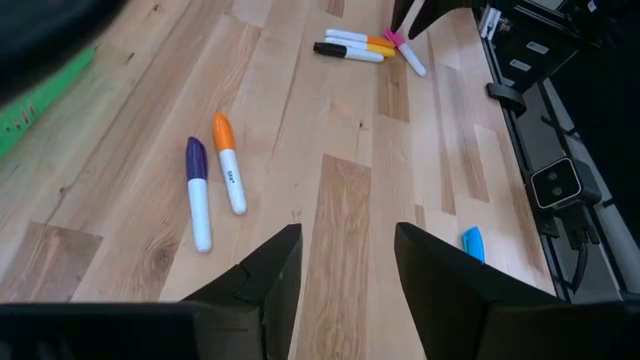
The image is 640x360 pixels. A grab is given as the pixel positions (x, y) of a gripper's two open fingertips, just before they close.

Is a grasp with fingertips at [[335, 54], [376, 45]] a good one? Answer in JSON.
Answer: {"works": false, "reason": "too_narrow"}

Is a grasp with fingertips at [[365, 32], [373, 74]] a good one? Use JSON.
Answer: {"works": true}

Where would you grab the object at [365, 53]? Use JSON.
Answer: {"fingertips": [[347, 28], [358, 71]]}

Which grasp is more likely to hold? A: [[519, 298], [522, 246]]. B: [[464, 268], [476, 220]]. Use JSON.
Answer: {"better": "B", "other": "misses"}

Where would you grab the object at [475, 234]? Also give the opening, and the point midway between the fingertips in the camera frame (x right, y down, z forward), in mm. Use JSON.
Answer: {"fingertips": [[452, 239], [485, 245]], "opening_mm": 35, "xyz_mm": [131, 53, 286]}

